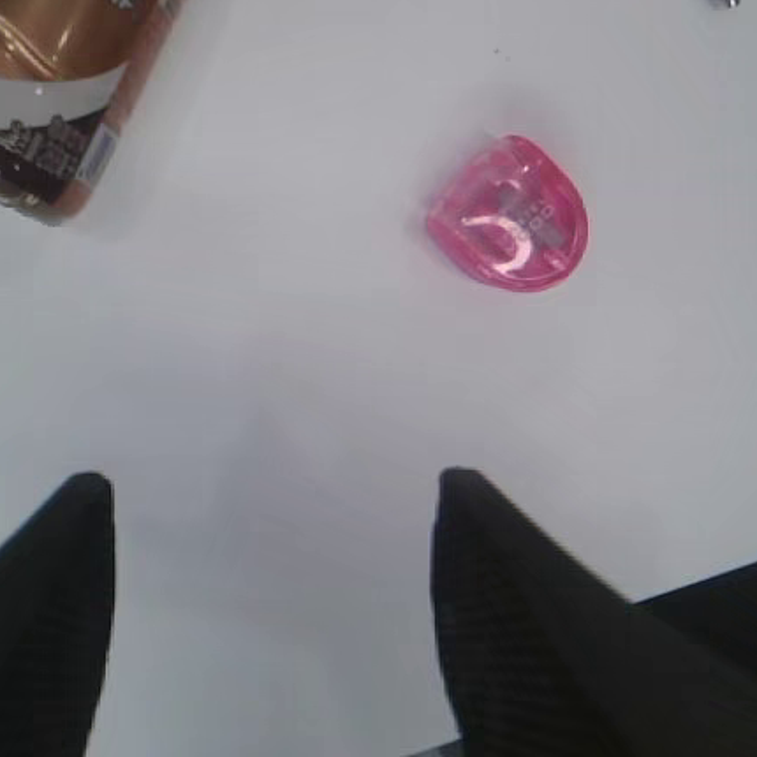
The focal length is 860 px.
Measured horizontally, which side edge of the photo is a longer distance from the coffee: left or right?
A. right B. left
A
For someone standing in front of the camera and facing it, is the coffee to their left or right?
A. left B. right
B
